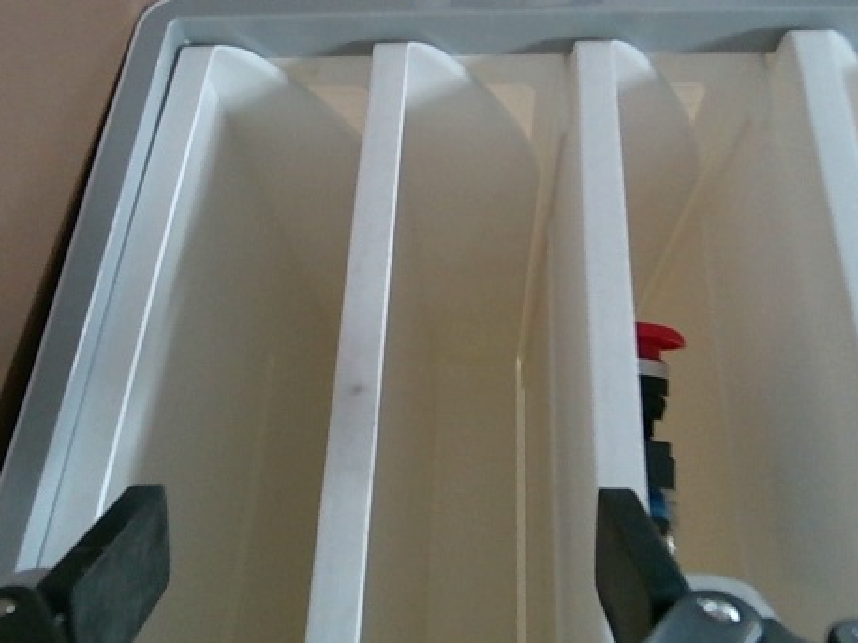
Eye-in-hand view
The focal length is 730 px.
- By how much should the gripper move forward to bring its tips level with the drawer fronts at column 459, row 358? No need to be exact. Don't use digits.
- thirty-three centimetres
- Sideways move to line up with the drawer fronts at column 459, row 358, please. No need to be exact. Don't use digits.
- right: three centimetres
